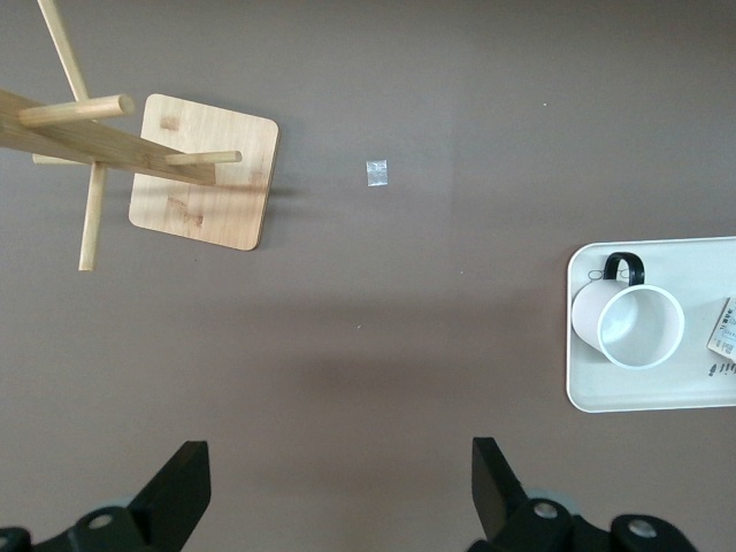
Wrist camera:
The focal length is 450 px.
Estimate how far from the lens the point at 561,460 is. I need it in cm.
58.6 cm

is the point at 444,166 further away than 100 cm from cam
No

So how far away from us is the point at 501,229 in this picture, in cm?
54.7 cm

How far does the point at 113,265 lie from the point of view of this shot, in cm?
55.5 cm

